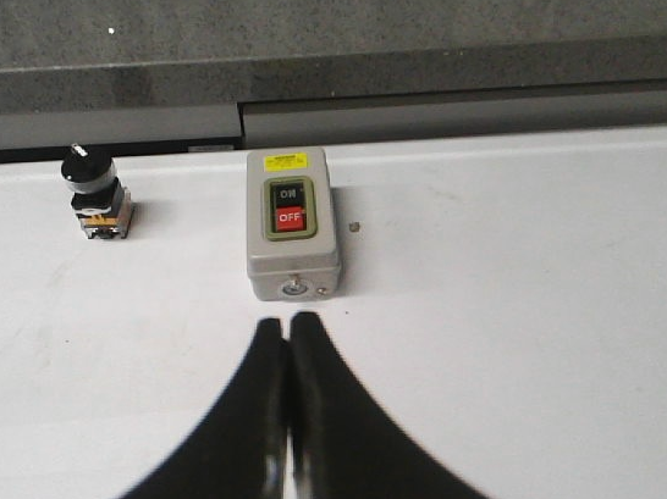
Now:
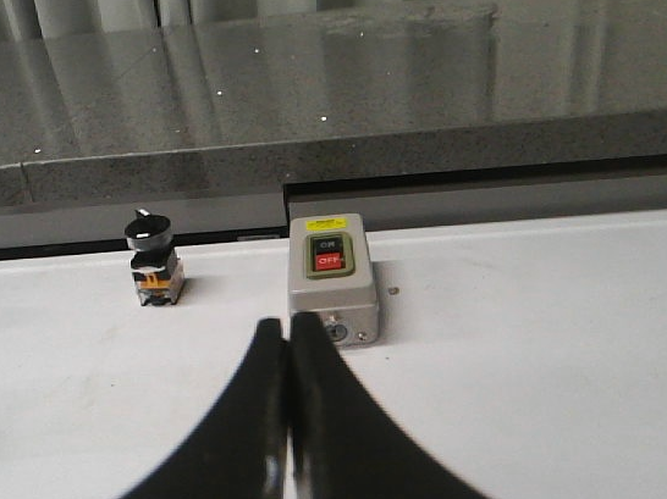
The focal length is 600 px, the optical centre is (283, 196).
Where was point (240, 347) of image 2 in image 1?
[196, 295]
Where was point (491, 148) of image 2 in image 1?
[468, 69]
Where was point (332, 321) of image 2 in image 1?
[294, 282]
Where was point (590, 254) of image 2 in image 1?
[552, 184]
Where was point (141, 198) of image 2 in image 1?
[74, 111]
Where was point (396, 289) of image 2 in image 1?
[357, 225]
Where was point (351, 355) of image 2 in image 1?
[312, 307]
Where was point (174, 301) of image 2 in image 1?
[123, 235]
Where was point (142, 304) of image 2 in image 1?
[89, 237]
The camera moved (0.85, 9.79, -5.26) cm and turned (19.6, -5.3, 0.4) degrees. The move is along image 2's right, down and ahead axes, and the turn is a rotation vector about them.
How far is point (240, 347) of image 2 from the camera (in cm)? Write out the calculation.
Match in image 1: (196, 295)
Lens distortion: small
With the camera's turn undone = (196, 295) rotated by (-19.6, 5.3, -0.4) degrees = (247, 527)
Disparity in y = 527 - 347 = 180 px
Pixels from centre = 527 - 196 = 331 px
Depth = (focal length * move down - pixels from centre * move ahead) / disparity = (600 * 9.79 - 331 * (-5.26)) / 180 = (5874 - (-1741.06)) / 180 = 7615.06 / 180 = 42.3 cm
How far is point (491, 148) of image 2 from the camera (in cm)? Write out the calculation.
Match in image 1: (468, 69)
Lens distortion: small
With the camera's turn undone = (468, 69) rotated by (-19.6, 5.3, -0.4) degrees = (528, 274)
Disparity in y = 274 - 148 = 126 px
Pixels from centre = 274 - 196 = 78 px
Depth = (focal length * move down - pixels from centre * move ahead) / disparity = (600 * 9.79 - 78 * (-5.26)) / 126 = (5874 - (-410.28)) / 126 = 6284.28 / 126 = 49.9 cm
